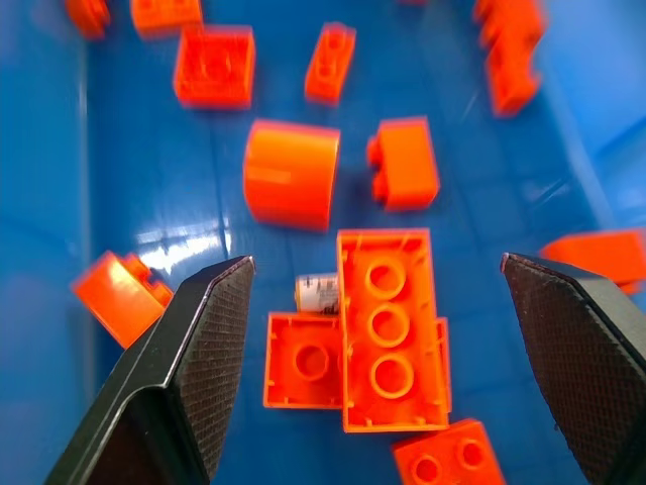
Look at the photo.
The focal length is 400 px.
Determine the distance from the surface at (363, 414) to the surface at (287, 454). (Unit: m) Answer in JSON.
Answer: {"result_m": 0.038}
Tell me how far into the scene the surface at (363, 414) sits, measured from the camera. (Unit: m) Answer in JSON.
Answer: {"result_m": 0.121}
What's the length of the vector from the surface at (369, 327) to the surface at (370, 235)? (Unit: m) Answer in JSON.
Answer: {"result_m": 0.030}
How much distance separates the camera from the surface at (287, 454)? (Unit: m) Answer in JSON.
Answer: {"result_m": 0.140}
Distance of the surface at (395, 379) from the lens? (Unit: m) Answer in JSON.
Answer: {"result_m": 0.122}
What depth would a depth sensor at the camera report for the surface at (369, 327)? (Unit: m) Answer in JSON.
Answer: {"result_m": 0.123}
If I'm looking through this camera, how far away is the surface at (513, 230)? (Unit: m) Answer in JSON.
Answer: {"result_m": 0.174}
